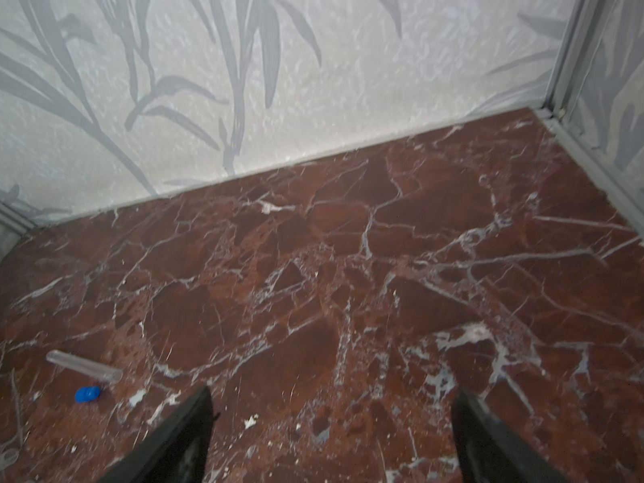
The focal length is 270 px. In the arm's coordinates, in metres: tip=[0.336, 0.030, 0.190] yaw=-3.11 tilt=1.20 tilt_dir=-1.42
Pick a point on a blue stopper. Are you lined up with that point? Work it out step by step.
Blue stopper: at (87, 395)
Where the gripper would land if lowered straight down: (391, 456)
Offset right in the image ≈ -0.356 m
Offset up in the image ≈ 0.061 m
Image right, in the arm's axes = (cos(yaw), sin(yaw)) = (cos(-3.11), sin(-3.11)) = (-1.000, -0.032)
Image up, in the arm's axes = (-sin(yaw), cos(yaw)) = (0.032, -1.000)
Move = offset right × image right + offset up × image up = -0.356 × (-1.000, -0.032) + 0.061 × (0.032, -1.000) = (0.358, -0.050) m
Goal = tip + move = (0.336, 0.030) + (0.358, -0.050) = (0.694, -0.020) m
Length of the move = √(0.358² + (-0.050)²) = 0.361 m
Lined up (within 0.02 m)? 0.361 ≥ 0.02, so no
